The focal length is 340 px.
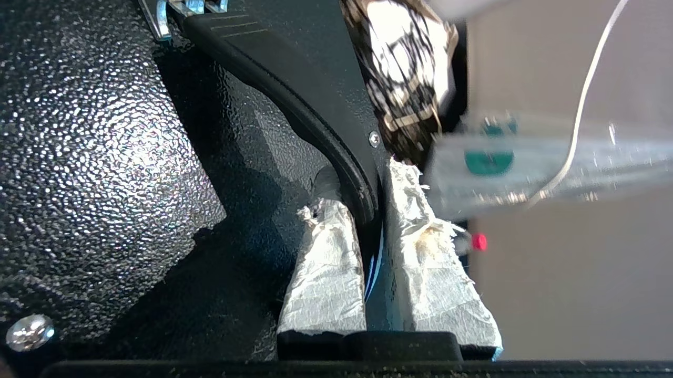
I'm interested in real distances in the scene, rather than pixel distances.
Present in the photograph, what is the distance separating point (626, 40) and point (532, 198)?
341mm

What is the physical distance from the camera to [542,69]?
2.530 ft

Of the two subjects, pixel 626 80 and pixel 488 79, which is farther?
pixel 488 79

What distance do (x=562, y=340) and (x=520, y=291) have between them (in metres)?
0.12

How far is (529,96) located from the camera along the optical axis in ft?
2.58

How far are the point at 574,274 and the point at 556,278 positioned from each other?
37 millimetres

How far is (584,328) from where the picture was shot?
70.7 centimetres

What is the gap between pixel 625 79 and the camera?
0.64 metres

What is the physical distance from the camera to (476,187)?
2.081 ft

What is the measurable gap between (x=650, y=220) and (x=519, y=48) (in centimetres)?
46.2

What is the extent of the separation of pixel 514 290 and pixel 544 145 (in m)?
0.36

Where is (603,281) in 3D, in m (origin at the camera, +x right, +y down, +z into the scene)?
(0.539, 0.183, 0.685)

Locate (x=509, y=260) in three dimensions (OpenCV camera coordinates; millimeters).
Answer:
(409, 165, 811)

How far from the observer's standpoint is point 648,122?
61.5 centimetres

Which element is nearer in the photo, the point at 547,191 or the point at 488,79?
the point at 547,191

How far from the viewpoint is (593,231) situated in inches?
27.30

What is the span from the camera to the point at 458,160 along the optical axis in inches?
25.97

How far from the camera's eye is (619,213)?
26.11 inches

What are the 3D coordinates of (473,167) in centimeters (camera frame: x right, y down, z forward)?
(26.0, -4.6, 64.9)

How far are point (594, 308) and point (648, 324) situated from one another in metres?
0.08
